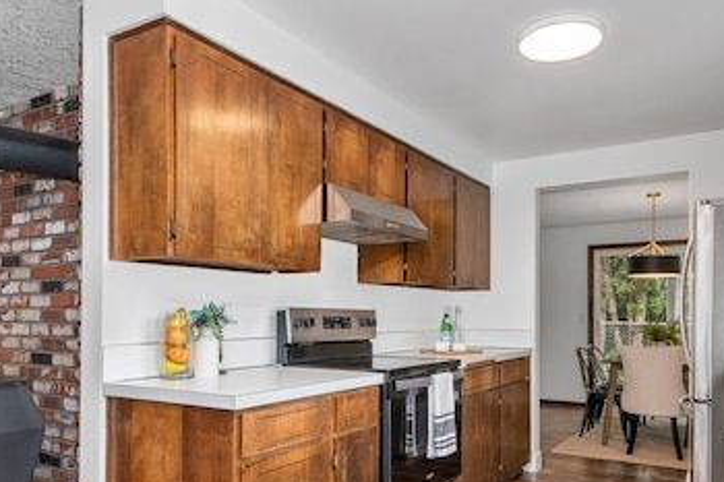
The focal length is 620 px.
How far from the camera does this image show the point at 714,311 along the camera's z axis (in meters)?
3.07

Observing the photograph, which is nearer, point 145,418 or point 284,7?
point 145,418

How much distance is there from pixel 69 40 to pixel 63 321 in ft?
4.52

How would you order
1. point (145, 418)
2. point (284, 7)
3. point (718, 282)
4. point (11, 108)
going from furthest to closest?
1. point (11, 108)
2. point (718, 282)
3. point (284, 7)
4. point (145, 418)

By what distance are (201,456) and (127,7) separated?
160 cm

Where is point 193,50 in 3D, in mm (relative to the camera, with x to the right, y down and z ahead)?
(-605, -684, 2314)

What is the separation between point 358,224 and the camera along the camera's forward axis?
2.93 m

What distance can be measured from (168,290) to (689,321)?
2714mm

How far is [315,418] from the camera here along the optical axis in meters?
2.26

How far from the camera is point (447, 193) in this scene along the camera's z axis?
4.14 m

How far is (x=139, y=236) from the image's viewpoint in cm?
224

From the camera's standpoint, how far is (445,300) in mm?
4719

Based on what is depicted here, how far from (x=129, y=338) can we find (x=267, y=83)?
117cm

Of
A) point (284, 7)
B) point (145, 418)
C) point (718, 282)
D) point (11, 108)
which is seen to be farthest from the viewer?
point (11, 108)

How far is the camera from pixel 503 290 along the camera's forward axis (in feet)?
15.3

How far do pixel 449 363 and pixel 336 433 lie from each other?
0.99m

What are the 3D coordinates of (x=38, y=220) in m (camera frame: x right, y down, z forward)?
(-1.73, -0.10, 3.43)

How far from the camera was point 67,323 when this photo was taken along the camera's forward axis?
127 inches

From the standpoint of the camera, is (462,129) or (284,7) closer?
(284,7)

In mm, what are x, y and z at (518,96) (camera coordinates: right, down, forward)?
(875, -800, 3457)

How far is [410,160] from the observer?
3.74m

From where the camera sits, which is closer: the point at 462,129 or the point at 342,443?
the point at 342,443

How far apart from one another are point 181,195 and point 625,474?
3754mm
